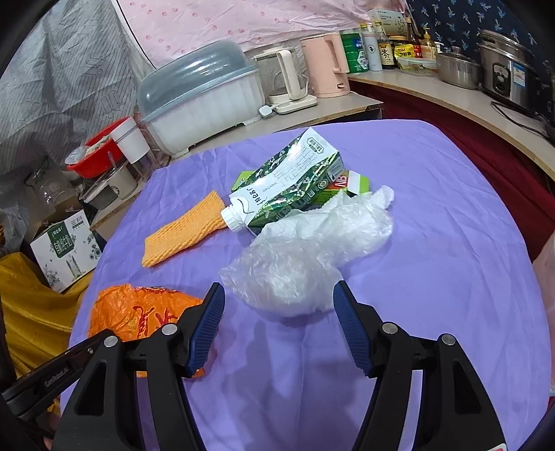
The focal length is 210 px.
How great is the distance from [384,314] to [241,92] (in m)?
0.637

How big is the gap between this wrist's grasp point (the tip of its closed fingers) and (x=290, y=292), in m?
0.013

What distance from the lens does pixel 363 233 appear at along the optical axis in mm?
189

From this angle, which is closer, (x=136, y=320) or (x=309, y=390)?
(x=309, y=390)

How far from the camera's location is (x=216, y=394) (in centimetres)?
13.5

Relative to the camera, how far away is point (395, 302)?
152 mm

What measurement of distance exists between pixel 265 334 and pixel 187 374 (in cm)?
11.0

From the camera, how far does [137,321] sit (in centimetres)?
15.7

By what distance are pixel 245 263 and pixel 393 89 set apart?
2.215 ft

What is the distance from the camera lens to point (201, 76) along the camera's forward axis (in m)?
0.484

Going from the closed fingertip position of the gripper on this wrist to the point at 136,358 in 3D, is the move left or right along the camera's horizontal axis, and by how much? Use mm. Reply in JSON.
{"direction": "left", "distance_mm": 56}

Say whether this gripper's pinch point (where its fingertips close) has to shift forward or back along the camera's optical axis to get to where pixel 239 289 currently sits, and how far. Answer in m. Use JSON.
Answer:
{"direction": "forward", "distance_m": 0.020}

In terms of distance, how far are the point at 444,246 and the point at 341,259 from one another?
0.109 meters

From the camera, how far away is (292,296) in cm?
14.0

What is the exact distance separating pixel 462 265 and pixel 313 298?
0.151 metres

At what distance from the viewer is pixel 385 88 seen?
19.92 inches

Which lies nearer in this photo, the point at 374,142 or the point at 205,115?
the point at 374,142

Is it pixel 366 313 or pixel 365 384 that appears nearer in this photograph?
pixel 366 313

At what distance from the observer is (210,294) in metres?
0.102

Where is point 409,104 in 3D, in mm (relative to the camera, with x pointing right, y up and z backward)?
(394, 387, -473)

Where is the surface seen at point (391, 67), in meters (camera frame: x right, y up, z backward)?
(0.495, 0.727, -0.634)

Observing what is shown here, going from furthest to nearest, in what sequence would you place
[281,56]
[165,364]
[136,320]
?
[281,56] → [136,320] → [165,364]

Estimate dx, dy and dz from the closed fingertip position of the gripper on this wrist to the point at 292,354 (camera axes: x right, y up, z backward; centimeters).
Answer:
(0.9, -5.7, -1.8)

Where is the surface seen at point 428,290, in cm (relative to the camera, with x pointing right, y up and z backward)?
(12.8, -4.9, -14.8)

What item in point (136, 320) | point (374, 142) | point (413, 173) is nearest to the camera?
point (136, 320)

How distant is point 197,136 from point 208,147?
64 mm

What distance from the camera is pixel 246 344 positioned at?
0.161 m
